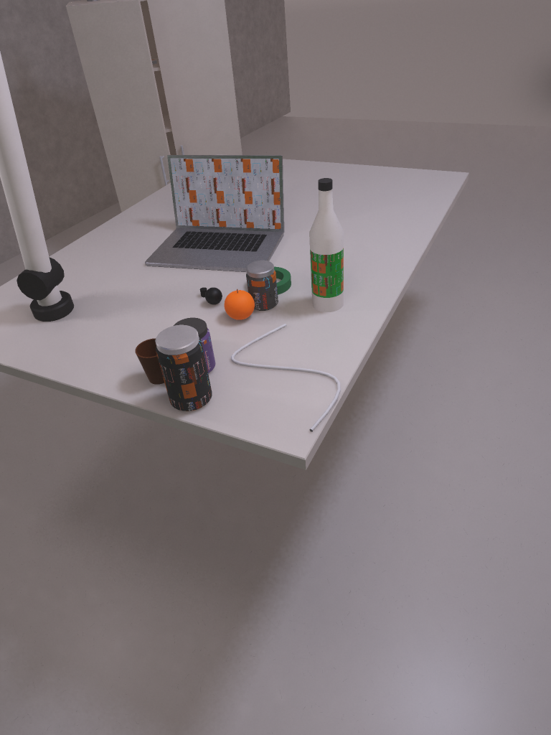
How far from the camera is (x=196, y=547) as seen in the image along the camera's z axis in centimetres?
160.5

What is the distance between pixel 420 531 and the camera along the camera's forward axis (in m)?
1.586

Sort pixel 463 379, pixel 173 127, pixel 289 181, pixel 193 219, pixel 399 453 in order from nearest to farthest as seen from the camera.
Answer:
1. pixel 193 219
2. pixel 399 453
3. pixel 289 181
4. pixel 463 379
5. pixel 173 127

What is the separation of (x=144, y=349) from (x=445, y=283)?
197.8 cm

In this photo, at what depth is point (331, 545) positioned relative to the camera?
1.572 metres

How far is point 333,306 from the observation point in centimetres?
125.6

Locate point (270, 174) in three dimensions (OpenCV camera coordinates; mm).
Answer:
(-13, -557, 1535)

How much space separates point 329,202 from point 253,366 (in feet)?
1.256

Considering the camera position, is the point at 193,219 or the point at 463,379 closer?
the point at 193,219

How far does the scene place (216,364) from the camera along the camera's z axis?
3.734ft

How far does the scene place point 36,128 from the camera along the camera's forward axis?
3241mm

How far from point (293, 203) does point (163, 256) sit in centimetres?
52.7

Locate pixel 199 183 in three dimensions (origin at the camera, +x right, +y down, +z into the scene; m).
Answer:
(-0.231, -0.557, 1.605)

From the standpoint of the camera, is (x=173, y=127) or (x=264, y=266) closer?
(x=264, y=266)

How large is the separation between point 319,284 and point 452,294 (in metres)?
1.575

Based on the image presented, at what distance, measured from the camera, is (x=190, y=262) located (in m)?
1.499

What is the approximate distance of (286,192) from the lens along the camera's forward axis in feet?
6.205
